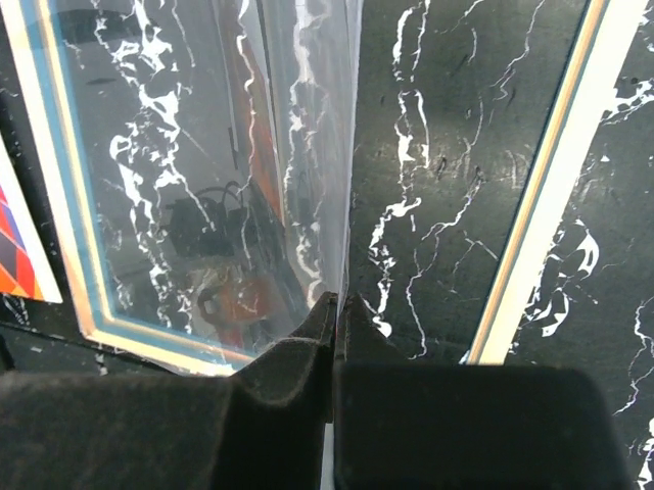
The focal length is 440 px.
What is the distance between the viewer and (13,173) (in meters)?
0.35

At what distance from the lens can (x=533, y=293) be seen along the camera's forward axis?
10.86 inches

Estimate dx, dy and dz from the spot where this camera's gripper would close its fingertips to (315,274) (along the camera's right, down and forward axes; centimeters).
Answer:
(-1.2, 0.2, 16.9)

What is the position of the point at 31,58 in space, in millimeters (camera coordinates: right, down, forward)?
(-191, -121, 302)

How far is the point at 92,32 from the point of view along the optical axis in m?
0.28

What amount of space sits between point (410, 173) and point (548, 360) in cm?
16.5

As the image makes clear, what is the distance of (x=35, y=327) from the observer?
45.0 centimetres

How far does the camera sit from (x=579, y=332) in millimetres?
279

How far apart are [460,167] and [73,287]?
0.32 m

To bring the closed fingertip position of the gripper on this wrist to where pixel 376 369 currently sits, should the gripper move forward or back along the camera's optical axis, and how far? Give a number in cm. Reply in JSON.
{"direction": "back", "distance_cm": 11.4}

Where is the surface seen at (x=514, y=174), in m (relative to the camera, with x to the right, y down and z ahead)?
(0.107, -0.041, 0.245)

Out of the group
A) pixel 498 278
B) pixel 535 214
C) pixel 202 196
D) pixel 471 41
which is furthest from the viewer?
pixel 202 196

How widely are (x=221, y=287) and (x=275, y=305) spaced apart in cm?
4.6

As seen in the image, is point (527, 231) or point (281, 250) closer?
point (527, 231)

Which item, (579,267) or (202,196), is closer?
(579,267)

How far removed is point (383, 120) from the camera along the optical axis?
0.25m

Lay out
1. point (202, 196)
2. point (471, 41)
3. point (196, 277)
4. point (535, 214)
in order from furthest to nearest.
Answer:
point (196, 277) > point (202, 196) > point (535, 214) > point (471, 41)

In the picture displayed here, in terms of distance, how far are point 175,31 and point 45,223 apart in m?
0.21

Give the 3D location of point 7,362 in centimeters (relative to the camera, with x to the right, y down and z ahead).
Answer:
(-34.0, 12.7, 49.7)

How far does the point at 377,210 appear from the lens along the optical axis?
282mm

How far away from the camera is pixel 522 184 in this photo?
0.25m

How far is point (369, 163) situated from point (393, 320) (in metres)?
0.12

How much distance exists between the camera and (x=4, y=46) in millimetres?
307

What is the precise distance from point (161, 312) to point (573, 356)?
32.3cm

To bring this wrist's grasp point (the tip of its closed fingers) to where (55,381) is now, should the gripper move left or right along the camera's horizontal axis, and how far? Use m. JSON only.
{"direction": "left", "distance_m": 0.025}

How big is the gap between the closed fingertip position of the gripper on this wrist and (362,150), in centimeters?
14.0

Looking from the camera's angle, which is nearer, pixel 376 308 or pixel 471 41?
pixel 471 41
